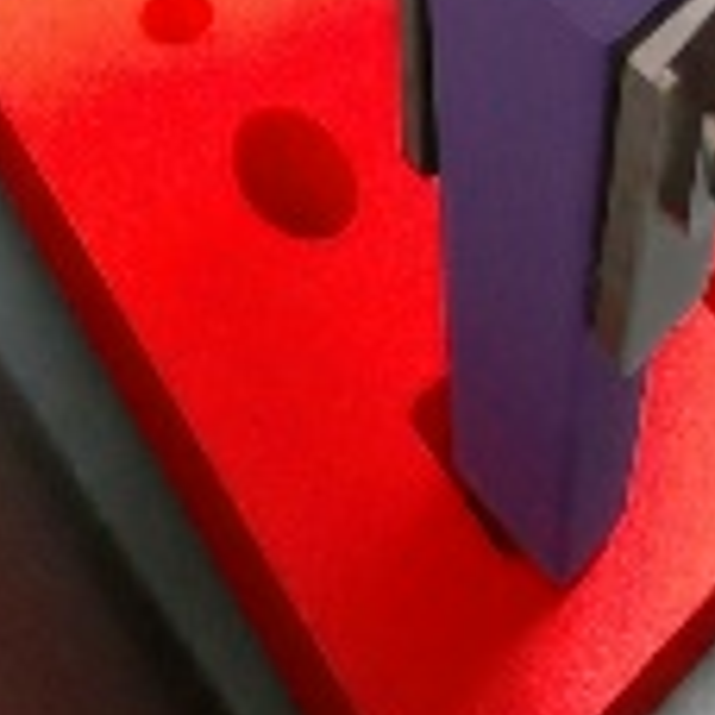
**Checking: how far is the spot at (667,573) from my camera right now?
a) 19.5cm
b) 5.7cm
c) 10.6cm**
a

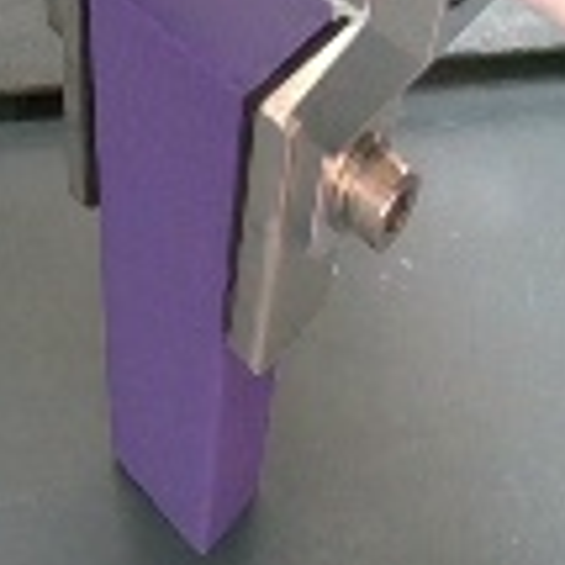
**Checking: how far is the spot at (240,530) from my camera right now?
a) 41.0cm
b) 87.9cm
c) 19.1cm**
c

